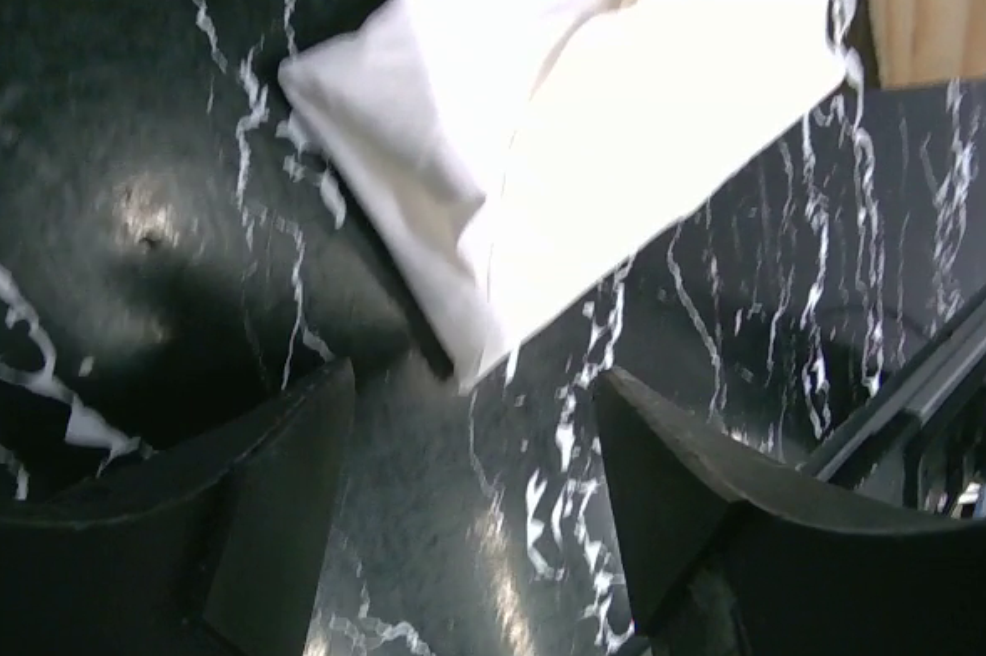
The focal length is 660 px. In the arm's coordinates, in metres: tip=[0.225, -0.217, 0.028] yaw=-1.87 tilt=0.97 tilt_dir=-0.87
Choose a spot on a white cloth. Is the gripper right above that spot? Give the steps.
White cloth: pixel (538, 106)
Where the gripper would land: (416, 364)
Offset right in the picture ≈ 0.030 m
Offset up in the picture ≈ 0.066 m
Picture right, in the arm's axes = (cos(yaw), sin(yaw)) = (cos(-1.87), sin(-1.87)) = (-0.295, -0.956)
Picture up, in the arm's axes = (-sin(yaw), cos(yaw)) = (0.956, -0.295)
Move = offset right × picture right + offset up × picture up = 0.030 × (-0.295, -0.956) + 0.066 × (0.956, -0.295) = (0.054, -0.048) m
Goal = tip + move = (0.225, -0.217) + (0.054, -0.048) = (0.279, -0.265) m
Distance to move = √(0.054² + (-0.048)²) = 0.072 m
Lined up (within 0.02 m)? 0.072 ≥ 0.02, so no
